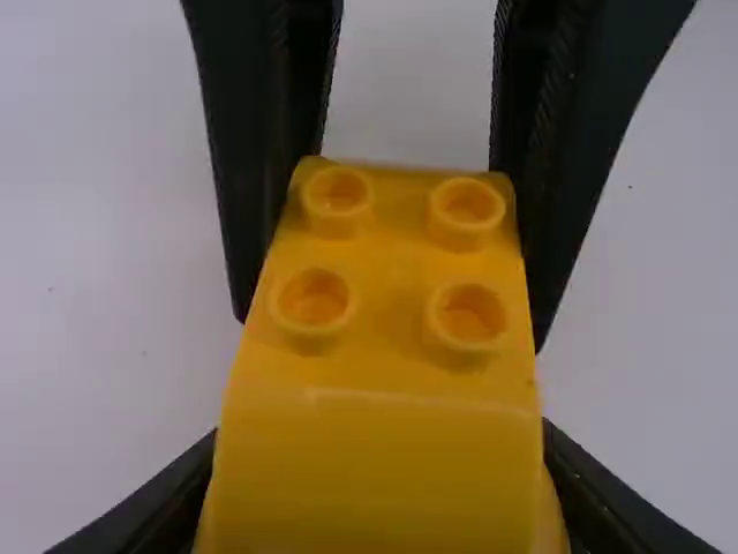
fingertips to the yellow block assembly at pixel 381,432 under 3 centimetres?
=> no
